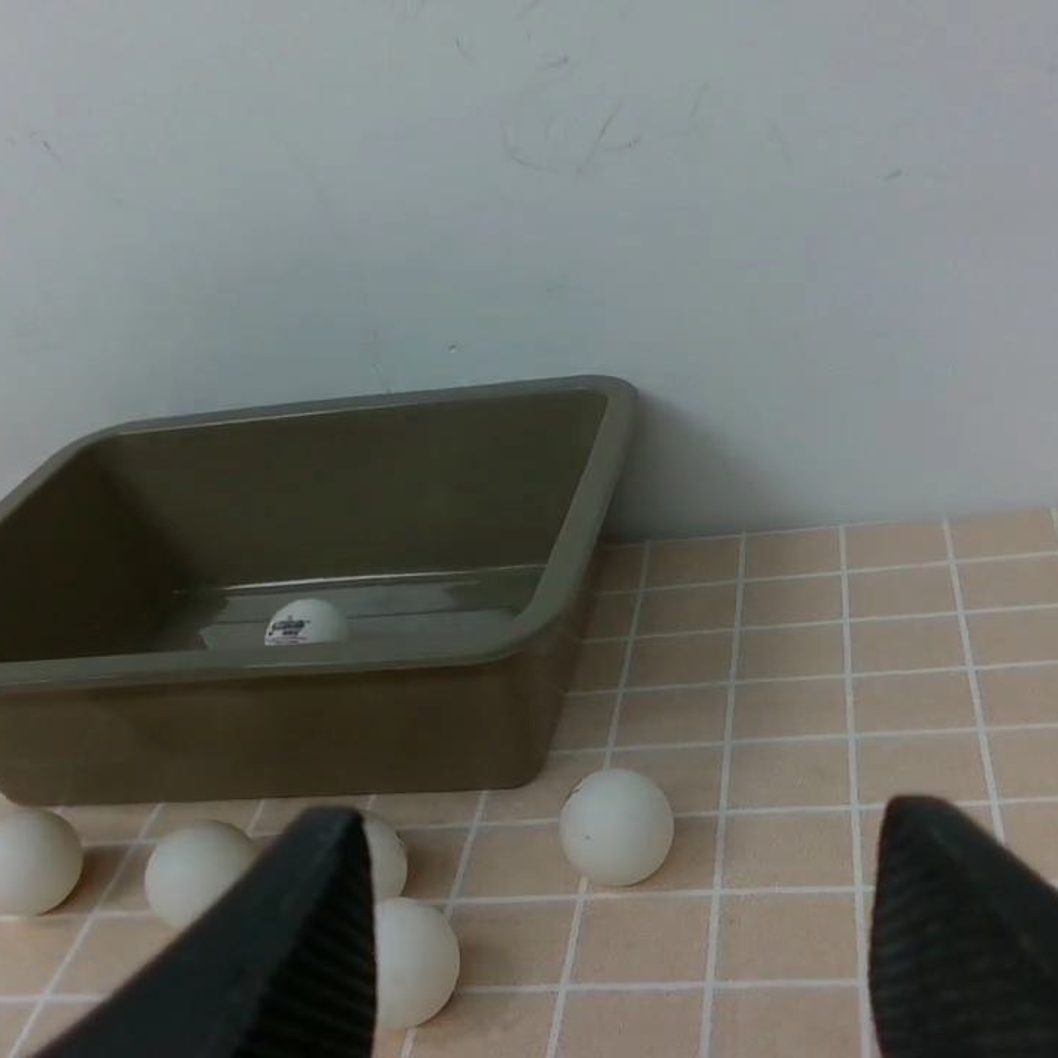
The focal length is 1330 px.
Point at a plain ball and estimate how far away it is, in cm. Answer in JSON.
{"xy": [27, 854], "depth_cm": 50.4}
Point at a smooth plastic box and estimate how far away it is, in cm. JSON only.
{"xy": [406, 504], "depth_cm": 67.0}
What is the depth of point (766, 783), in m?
0.500
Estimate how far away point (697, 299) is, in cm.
61.0
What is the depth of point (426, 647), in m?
0.459
